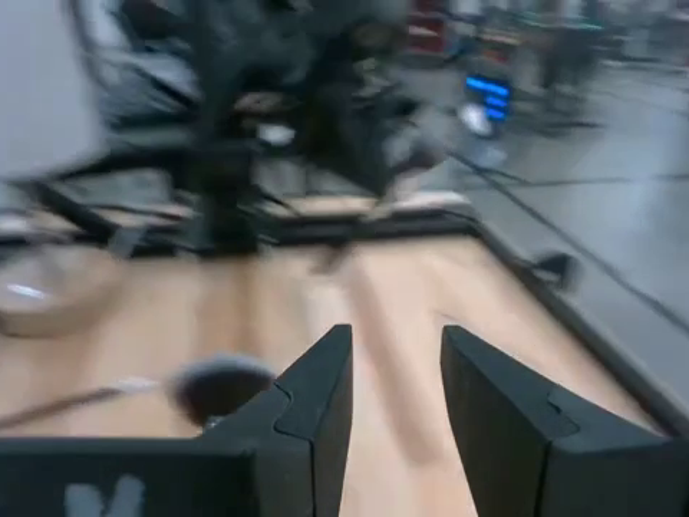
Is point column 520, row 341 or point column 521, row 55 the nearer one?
point column 520, row 341
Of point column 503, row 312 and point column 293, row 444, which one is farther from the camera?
point column 503, row 312
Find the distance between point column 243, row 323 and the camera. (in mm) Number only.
508
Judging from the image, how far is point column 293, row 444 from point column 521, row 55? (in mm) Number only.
4986
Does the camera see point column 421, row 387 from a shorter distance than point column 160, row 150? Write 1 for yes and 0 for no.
1
